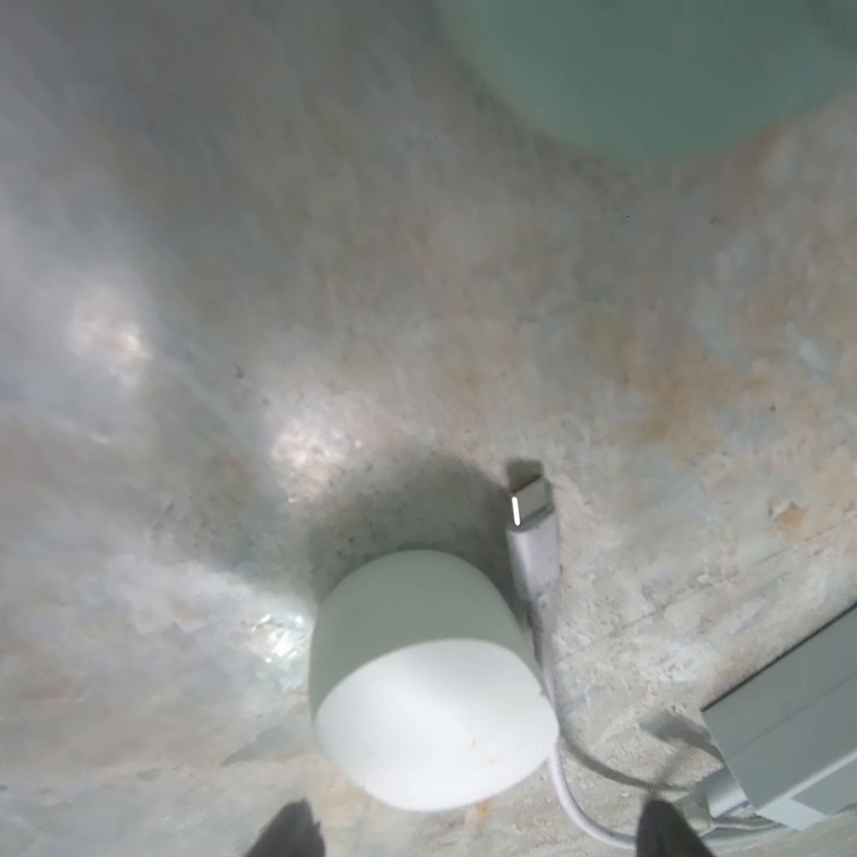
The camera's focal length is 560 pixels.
Are the gripper fingertips closer than 9.4 centimeters to the flat metal plug near column 531, row 512? Write 1 for yes and 0 for no.
1

